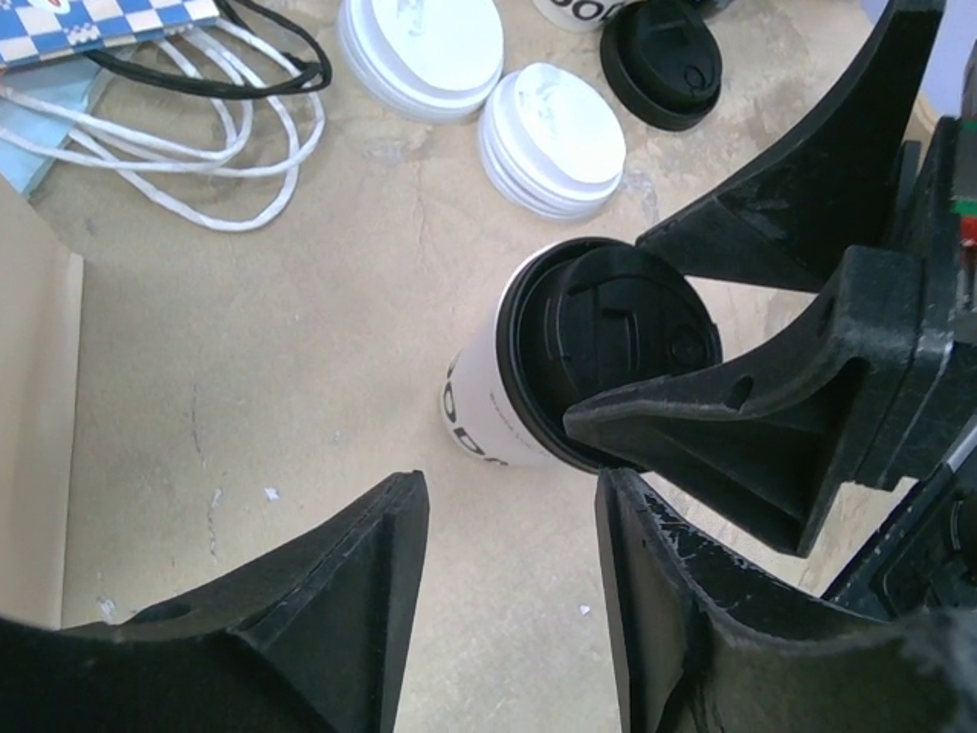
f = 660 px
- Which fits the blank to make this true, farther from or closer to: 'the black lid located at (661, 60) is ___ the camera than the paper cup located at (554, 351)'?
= farther from
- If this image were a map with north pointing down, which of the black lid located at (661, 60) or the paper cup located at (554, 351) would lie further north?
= the paper cup
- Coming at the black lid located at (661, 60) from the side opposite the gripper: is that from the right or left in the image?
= right
